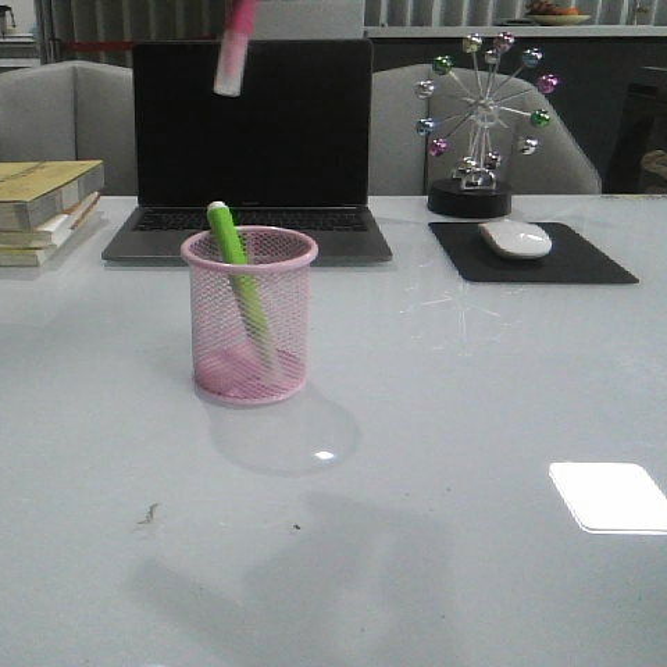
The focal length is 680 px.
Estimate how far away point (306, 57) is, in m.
0.854
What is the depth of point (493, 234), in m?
0.724
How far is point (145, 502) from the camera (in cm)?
36.9
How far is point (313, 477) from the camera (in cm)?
38.8
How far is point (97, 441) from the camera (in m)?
0.422
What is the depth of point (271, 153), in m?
0.881
